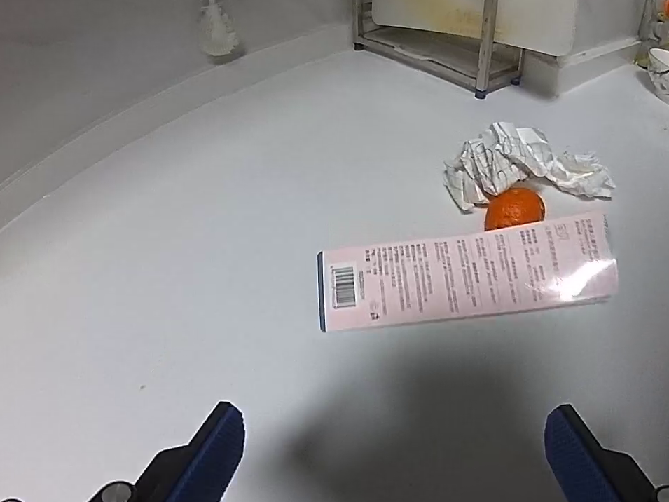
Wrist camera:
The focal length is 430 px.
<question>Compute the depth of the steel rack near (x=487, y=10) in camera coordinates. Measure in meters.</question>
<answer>0.350 meters</answer>
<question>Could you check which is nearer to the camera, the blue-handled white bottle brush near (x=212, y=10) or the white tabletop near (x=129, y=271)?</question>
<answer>the white tabletop</answer>
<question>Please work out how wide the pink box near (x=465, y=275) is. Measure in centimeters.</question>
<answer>5.3 centimeters</answer>
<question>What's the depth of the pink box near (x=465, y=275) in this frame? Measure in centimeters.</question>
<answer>25.8 centimeters</answer>
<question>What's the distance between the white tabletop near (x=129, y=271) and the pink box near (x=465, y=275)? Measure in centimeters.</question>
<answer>24.2 centimeters</answer>
